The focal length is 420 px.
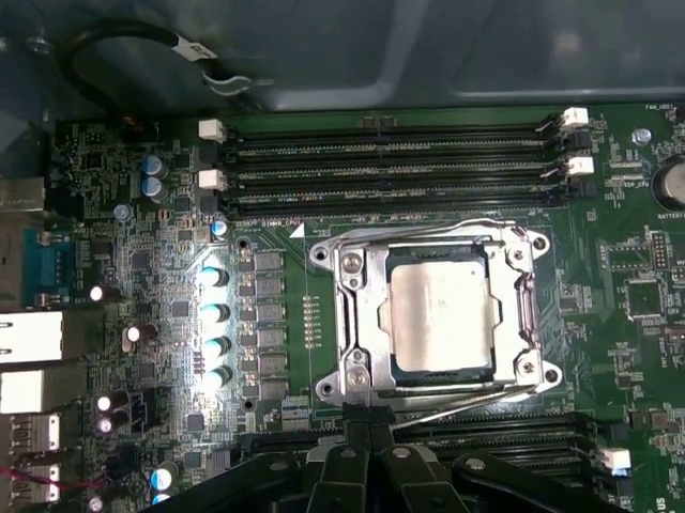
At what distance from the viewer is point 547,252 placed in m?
0.185

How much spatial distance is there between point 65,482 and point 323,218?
0.463 ft

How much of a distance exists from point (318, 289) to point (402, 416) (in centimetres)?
6.3

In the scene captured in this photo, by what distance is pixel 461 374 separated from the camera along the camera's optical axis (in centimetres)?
17.4

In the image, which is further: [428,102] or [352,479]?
[428,102]

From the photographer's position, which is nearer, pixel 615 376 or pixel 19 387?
pixel 19 387

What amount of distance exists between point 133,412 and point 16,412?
0.120ft

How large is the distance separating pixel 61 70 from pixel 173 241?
0.237ft

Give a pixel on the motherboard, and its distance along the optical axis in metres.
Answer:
(162,214), 0.179 metres

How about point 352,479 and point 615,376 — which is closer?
point 352,479

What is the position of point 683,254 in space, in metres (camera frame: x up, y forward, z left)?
(0.003, 0.187, -0.152)

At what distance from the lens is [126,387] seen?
0.565 ft

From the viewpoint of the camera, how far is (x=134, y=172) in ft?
0.597

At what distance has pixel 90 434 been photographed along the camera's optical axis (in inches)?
6.68

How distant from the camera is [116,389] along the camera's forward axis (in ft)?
0.565

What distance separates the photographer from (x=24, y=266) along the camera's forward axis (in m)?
0.163

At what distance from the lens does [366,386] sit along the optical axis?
6.76 inches

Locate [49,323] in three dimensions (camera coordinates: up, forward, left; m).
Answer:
(-0.021, 0.145, 0.102)

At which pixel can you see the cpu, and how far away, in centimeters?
(443, 317), 17.2 centimeters
